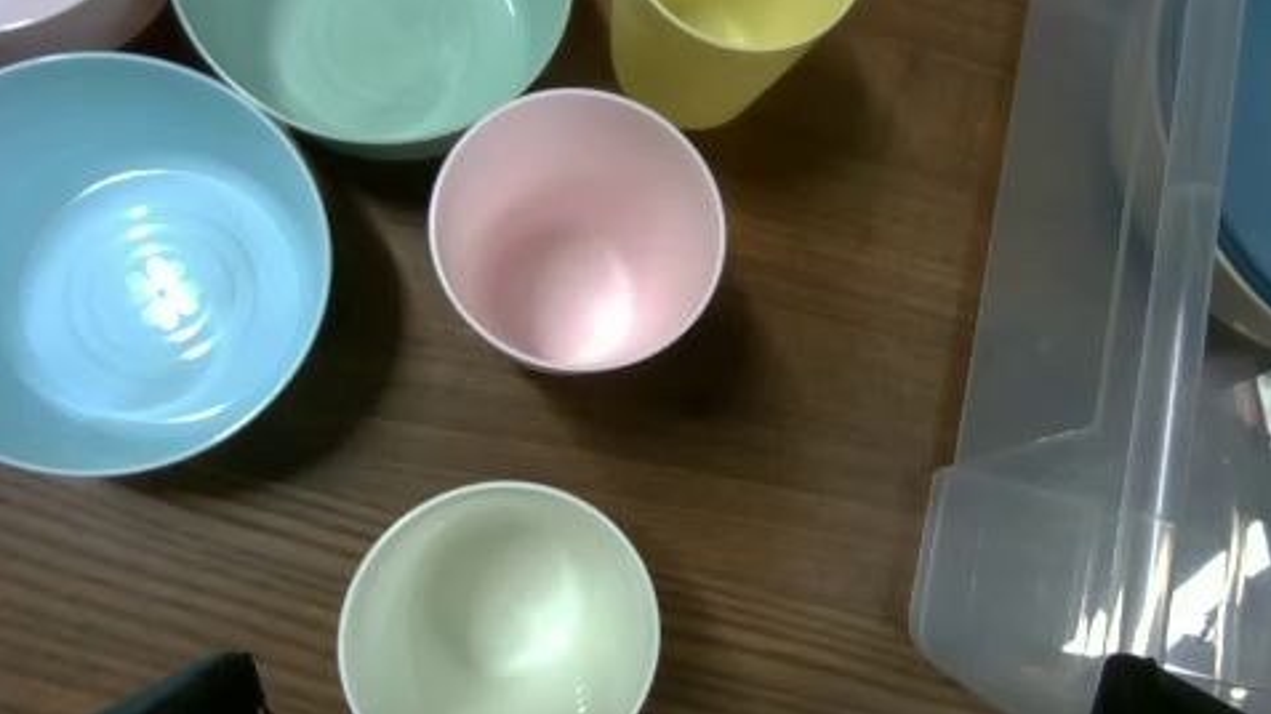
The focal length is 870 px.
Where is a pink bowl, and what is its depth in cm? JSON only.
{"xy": [576, 203], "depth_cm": 28.7}
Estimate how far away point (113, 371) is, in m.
0.27
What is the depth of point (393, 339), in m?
0.29
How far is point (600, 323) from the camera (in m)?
0.30
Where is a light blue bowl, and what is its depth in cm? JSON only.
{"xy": [89, 238], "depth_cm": 27.3}
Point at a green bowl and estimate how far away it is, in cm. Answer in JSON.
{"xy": [374, 17], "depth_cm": 30.3}
